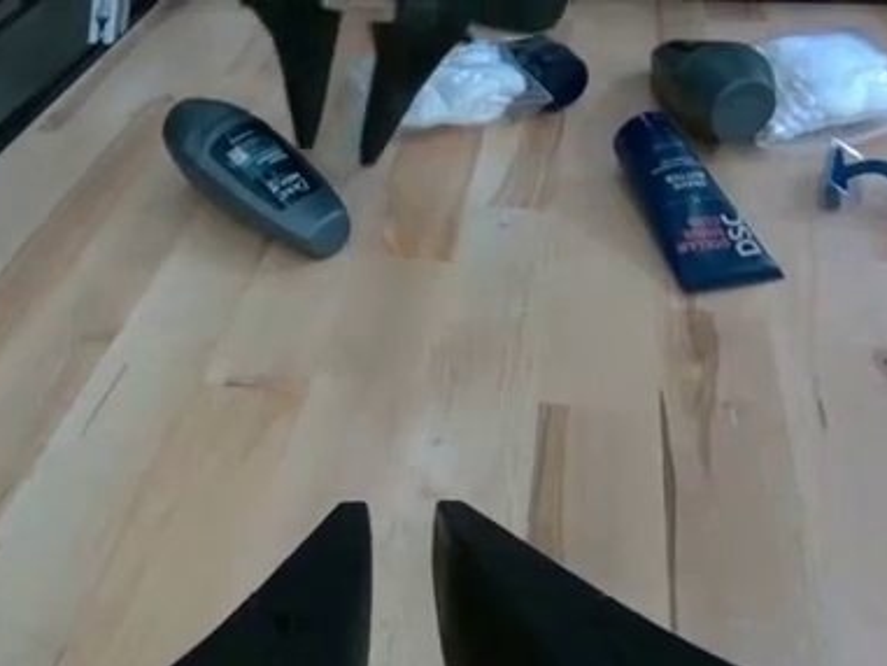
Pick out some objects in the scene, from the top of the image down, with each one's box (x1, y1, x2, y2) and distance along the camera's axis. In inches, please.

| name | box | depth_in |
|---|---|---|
| dark gray bottle | [652, 40, 778, 144] | 14.5 |
| dark gray bottle | [163, 98, 349, 258] | 13.4 |
| dark blue tube | [612, 112, 782, 293] | 12.9 |

